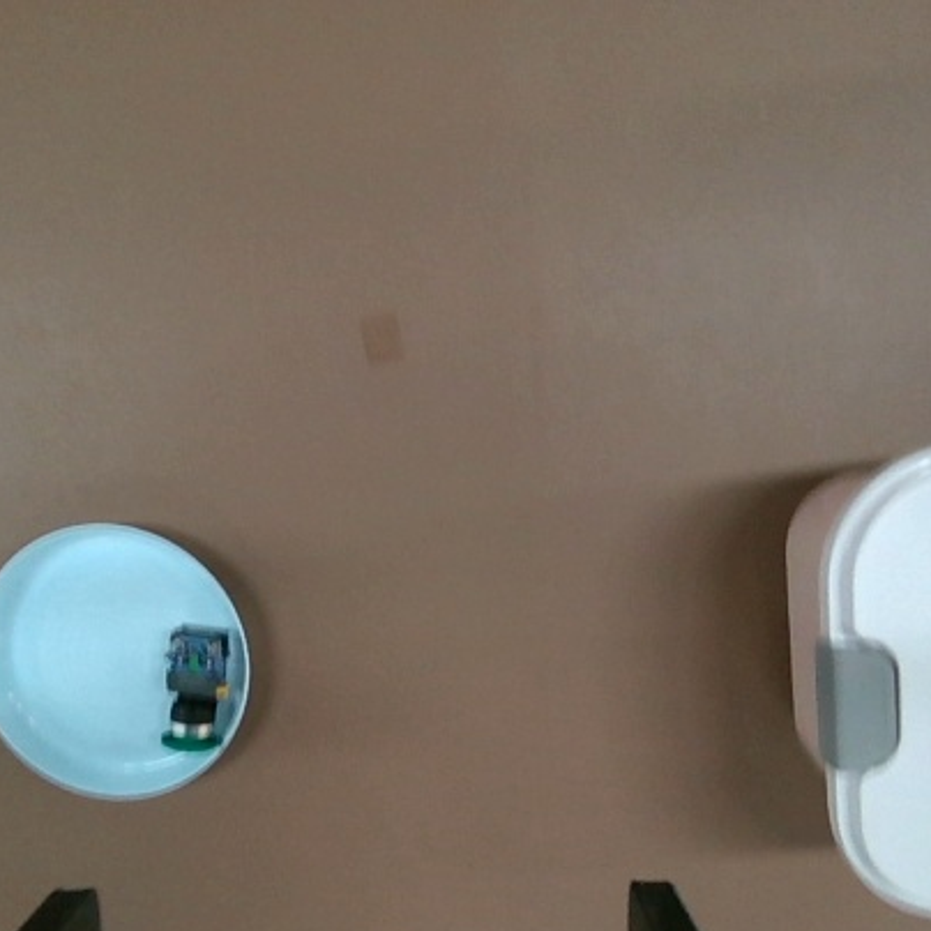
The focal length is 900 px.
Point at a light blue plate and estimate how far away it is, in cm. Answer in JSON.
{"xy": [84, 609], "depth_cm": 59.4}
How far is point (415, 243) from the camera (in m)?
0.550
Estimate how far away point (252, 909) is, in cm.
62.7
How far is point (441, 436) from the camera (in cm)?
56.9
